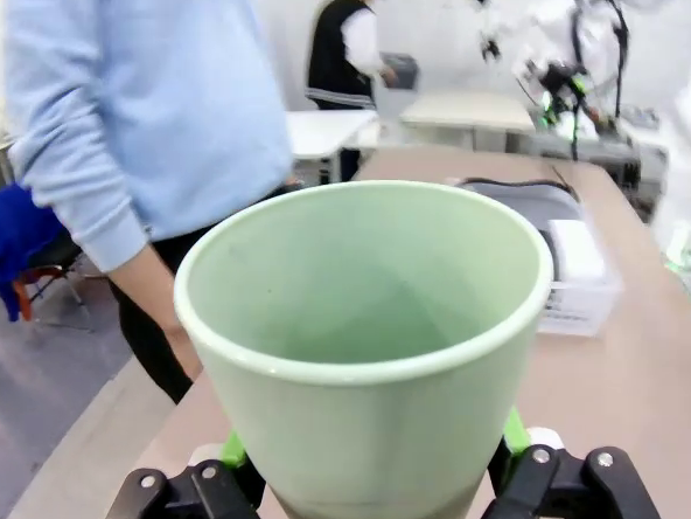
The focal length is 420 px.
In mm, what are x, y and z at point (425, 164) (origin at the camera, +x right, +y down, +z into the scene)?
(182, -217, 937)

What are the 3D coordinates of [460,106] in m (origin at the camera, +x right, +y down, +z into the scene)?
(0.569, -0.757, 1.956)

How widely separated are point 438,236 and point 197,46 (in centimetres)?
50.0

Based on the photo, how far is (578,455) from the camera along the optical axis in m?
0.302

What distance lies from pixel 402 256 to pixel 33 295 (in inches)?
100.49

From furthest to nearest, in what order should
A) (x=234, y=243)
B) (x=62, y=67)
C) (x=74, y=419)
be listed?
(x=74, y=419)
(x=62, y=67)
(x=234, y=243)

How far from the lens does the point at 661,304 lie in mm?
455

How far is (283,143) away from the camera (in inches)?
25.34

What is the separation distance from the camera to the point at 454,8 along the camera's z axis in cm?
274.4

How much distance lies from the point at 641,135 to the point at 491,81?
155.0 cm

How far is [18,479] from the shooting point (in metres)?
1.073

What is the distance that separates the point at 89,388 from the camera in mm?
1492

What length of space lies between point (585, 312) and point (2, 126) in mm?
5153

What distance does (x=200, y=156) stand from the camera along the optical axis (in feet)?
1.721

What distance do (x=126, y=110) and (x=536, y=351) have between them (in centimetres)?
55.2

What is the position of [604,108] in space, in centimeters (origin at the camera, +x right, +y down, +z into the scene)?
(147.9, -87.6, 200.5)

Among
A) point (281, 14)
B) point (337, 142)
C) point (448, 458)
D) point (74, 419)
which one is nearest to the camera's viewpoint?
point (448, 458)

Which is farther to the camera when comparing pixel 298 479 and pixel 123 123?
pixel 123 123

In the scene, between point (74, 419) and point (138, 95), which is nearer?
point (138, 95)

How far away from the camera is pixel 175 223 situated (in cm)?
53.1

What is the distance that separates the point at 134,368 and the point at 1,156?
3410 mm

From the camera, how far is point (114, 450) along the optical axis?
1.218 m
